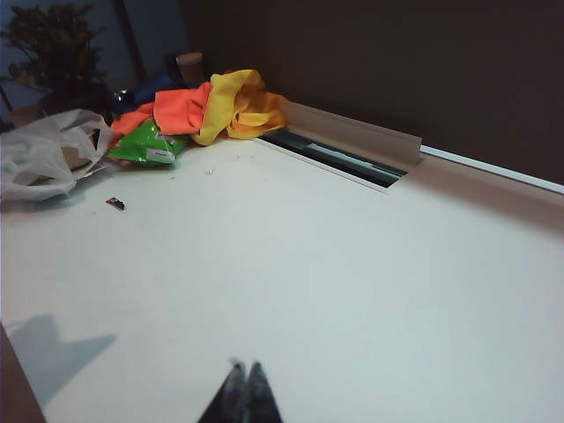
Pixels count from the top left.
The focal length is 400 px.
- Determine whether the spot at pixel (127, 389) or the spot at pixel (196, 306) is closer to the camera. Return JSON.
- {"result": "spot at pixel (127, 389)"}
- Please report the distance between the lens and the spot at pixel (359, 291). (in inches) Return JSON.
- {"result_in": 20.0}
- Guess how far the spot at pixel (313, 268) is from the lens. (in inches) Return JSON.
- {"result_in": 21.7}
- Guess how far the spot at pixel (139, 156) is from the lens. (in inches) Return JSON.
- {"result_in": 32.0}
